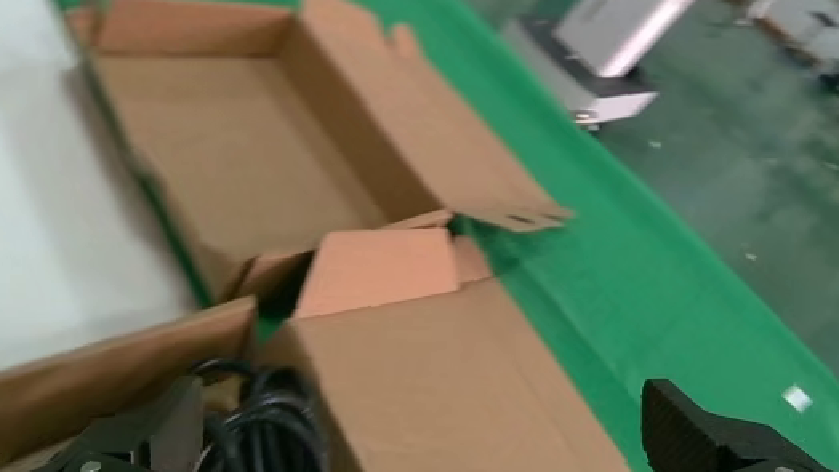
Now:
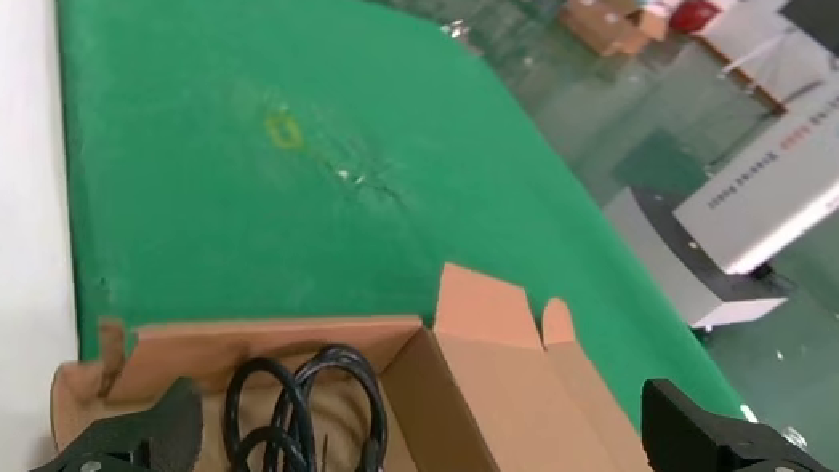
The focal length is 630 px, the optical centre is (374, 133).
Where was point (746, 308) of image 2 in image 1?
[622, 103]
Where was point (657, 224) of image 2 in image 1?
[542, 42]
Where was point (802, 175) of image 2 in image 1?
out of view
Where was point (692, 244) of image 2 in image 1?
[573, 55]
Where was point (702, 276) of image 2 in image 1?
[581, 79]
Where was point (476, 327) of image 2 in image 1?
[337, 23]
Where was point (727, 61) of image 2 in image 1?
out of view
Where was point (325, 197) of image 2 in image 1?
out of view
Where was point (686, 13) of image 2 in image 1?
out of view
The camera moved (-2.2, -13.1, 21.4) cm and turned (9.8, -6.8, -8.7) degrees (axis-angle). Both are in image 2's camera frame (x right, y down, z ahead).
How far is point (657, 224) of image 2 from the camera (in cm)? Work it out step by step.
In image 1: (542, 42)
Lens distortion: small
With the camera's turn undone = (542, 42) rotated by (-9.8, 6.8, 8.7) degrees = (628, 182)
Disparity in y = 182 - 224 = -42 px
Pixels from centre = 182 - 133 = 49 px
Depth = (focal length · move down - pixels from centre · move ahead) / disparity = (630 · (-13.1) - 49 · 21.4) / (-42) = (-8253 - 1048.6) / (-42) = -9301.6 / (-42) = 221.5 cm
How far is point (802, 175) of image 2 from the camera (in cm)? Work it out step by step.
In image 1: out of view, so can't triangulate
Estimated depth ≈ 201.2 cm
